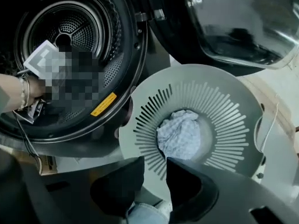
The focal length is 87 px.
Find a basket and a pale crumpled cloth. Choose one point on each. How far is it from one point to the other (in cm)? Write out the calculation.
Basket: pixel (227, 111), depth ≈ 25.0 cm
Pale crumpled cloth: pixel (179, 134), depth ≈ 32.5 cm
Gap in the image plane ≈ 17.7 cm
Depth gap = 32.5 - 25.0 = 7.5 cm
Distance = √(gap in the image plane² + depth gap²) = √(17.7² + 7.5²) = 19.2 cm
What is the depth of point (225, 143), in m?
0.266
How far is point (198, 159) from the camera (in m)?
0.359
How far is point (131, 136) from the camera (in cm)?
23.4
